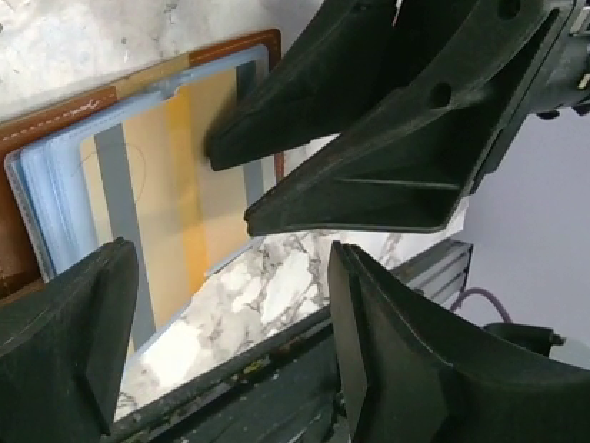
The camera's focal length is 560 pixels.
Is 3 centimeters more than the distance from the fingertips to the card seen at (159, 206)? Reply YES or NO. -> NO
